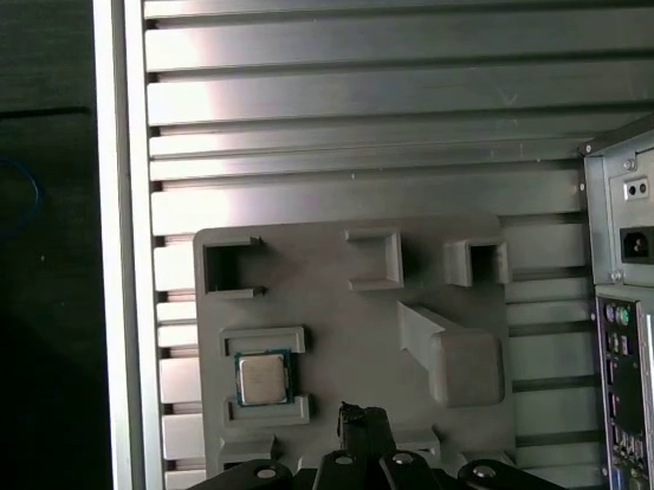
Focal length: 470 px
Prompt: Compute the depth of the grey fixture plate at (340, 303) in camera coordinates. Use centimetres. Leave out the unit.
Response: 33.0

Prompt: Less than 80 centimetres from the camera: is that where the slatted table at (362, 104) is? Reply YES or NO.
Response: YES

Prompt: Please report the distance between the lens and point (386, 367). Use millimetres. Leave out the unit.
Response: 329

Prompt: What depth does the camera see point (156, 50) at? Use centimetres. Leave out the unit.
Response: 34.2

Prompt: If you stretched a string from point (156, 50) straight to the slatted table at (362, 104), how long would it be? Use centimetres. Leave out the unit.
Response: 15.6

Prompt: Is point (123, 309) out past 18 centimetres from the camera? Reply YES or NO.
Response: YES

